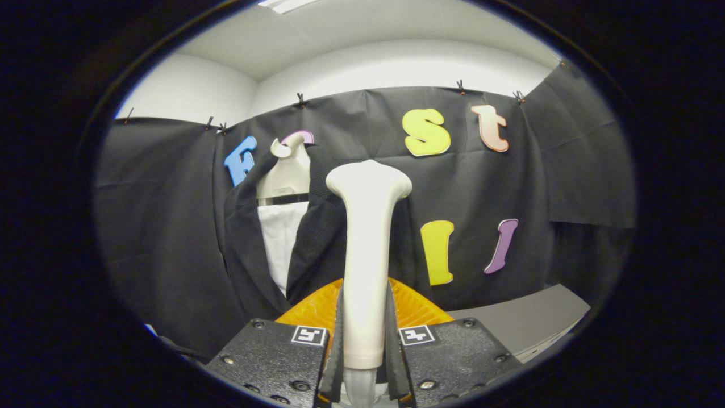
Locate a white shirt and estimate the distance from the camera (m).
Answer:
(280, 238), 0.284 m

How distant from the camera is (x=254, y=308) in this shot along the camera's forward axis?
279 millimetres

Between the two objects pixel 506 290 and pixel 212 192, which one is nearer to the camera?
pixel 506 290

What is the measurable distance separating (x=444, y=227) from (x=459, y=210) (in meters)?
0.10

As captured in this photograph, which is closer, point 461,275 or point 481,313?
point 481,313

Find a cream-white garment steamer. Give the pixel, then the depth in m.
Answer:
(367, 238), 0.129 m

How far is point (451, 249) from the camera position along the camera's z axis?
635mm

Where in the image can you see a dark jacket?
[249, 249]

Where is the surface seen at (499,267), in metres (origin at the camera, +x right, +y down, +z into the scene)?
(0.613, 0.328, 0.596)

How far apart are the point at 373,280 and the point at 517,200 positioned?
0.81 m

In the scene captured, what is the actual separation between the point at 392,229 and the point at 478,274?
65.0 centimetres

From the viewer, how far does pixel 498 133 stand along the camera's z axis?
576 millimetres

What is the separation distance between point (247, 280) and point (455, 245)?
693 millimetres

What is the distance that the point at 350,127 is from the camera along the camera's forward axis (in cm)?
72.1

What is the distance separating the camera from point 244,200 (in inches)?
11.56

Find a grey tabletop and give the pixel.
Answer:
[533, 317]

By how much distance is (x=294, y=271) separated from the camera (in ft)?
0.82

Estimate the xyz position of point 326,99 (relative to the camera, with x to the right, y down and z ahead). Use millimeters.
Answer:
(-177, -584, 742)

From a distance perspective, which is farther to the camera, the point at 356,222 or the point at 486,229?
the point at 486,229

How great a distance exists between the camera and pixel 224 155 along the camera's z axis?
2.722 ft

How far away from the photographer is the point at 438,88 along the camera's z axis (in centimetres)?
64.9
